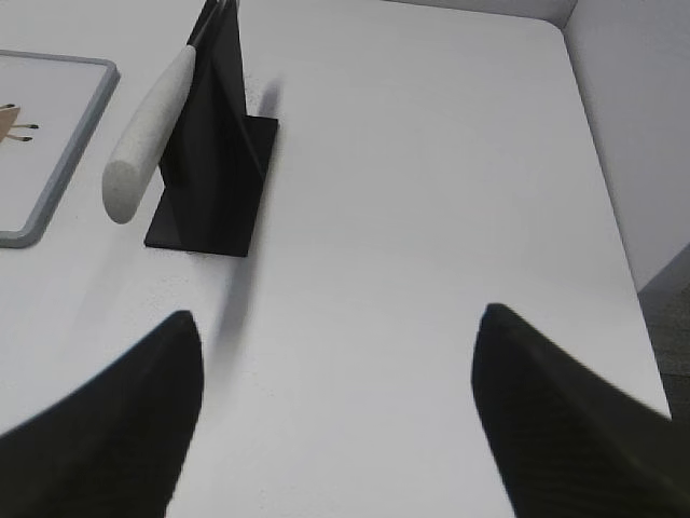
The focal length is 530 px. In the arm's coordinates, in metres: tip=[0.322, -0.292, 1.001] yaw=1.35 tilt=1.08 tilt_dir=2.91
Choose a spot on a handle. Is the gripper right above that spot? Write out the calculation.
Handle: at (147, 140)
Going straight down, the gripper lands: below the picture
Error right in the picture ~ -0.095 m
Error up in the picture ~ 0.154 m
Picture right, in the arm's axes = (cos(yaw), sin(yaw)) = (cos(1.35), sin(1.35)) = (0.219, 0.976)
Picture up, in the arm's axes = (-sin(yaw), cos(yaw)) = (-0.976, 0.219)
Move = error right * picture right + error up * picture up = -0.095 * (0.219, 0.976) + 0.154 * (-0.976, 0.219) = (-0.171, -0.059) m
Goal = tip + move = (0.322, -0.292) + (-0.171, -0.059) = (0.151, -0.351) m
Distance to move = sqrt((-0.171)**2 + (-0.059)**2) = 0.181 m
Lined up (within 0.02 m)? 0.181 >= 0.02, so no
